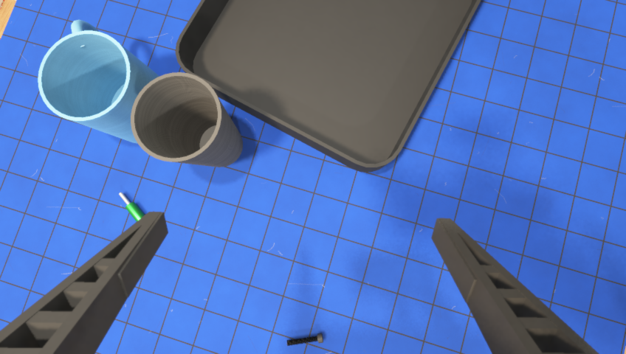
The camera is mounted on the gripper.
**which is deeper the plug located at (132,208) or the surface at (174,111)**
the plug located at (132,208)

**camera to the mug located at (93,80) distance pls
In inches, please.**
13.0 inches

**For this image, is the cup located at (184,122) less than 6 inches away from the camera?**
no

**Estimate how far from the lens the surface at (134,200) is. In inches, please.**
14.0 inches

**Can you estimate how far the cup located at (184,122) is from the plug located at (132,208), in inches?**
4.6 inches

**Work out how far the tray located at (327,66) is from the mug located at (93,80). In inches, please.**
9.9 inches

**What's the range from the camera to the bolt located at (305,340), in inches?**
12.9 inches

**how far away is the tray located at (327,66) from the camera in this shot
In inches, please.**
14.3 inches

